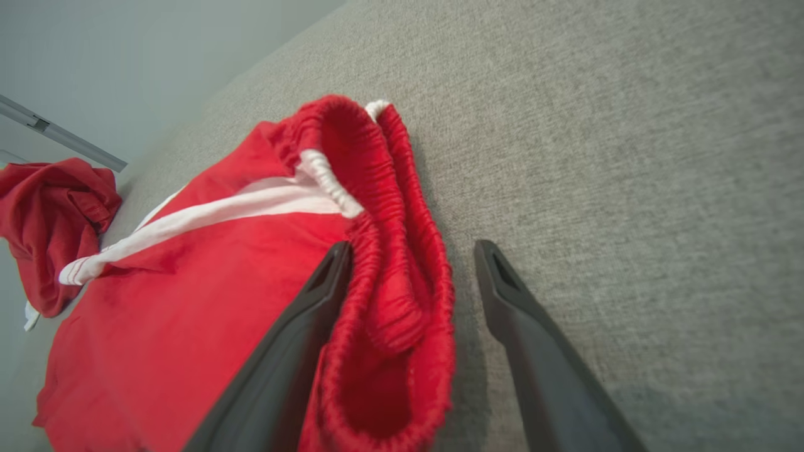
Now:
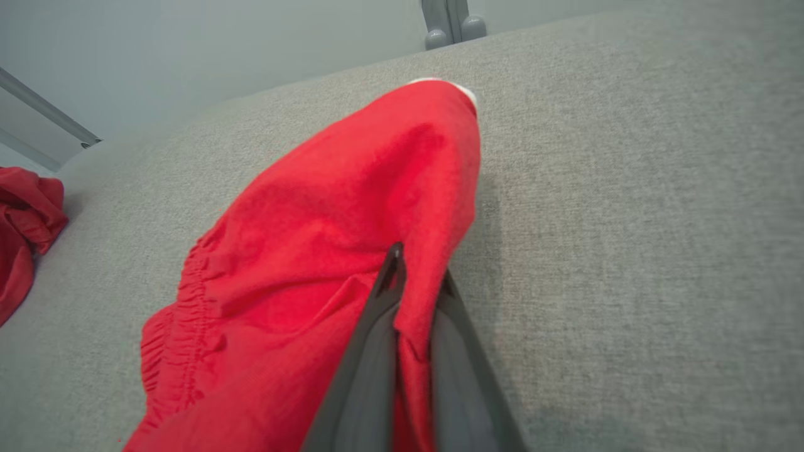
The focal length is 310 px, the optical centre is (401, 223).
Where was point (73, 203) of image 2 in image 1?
[126, 188]
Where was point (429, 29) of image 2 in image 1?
out of view
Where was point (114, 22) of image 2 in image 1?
[133, 51]
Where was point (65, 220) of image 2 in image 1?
[120, 200]
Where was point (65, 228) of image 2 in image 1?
[120, 207]
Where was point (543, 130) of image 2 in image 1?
out of view
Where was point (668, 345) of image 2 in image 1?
[683, 27]
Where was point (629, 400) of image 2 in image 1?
[653, 80]
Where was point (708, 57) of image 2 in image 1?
out of view
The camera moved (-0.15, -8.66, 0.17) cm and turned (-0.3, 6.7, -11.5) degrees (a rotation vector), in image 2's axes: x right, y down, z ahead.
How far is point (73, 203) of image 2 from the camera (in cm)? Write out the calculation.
In image 1: (126, 188)
Lens distortion: too large to triangulate
Depth ≈ 30.2 cm
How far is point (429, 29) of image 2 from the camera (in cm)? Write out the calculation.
In image 1: out of view, so can't triangulate
Depth ≈ 48.7 cm
